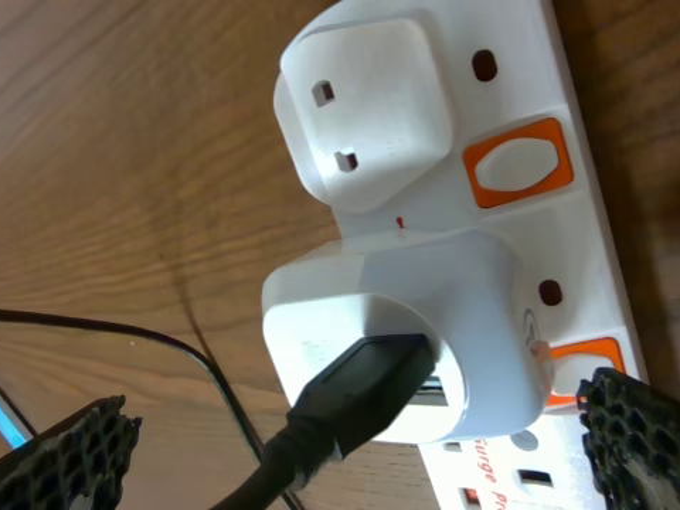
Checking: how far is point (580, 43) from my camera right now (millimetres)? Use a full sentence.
From where the picture was taken, point (580, 43) is about 108 mm away.
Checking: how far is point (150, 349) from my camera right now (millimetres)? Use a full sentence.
From where the picture was taken, point (150, 349) is about 274 mm away.
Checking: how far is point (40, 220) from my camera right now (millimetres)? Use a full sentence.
From where the picture was taken, point (40, 220) is about 295 mm away.
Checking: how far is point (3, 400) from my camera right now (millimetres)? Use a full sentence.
From where the picture was taken, point (3, 400) is about 479 mm away.
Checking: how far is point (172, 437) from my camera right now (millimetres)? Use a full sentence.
From where the picture was taken, point (172, 437) is about 298 mm away.
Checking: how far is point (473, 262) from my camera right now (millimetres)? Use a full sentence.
From where the picture was taken, point (473, 262) is about 90 mm away.
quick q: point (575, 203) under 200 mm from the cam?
yes
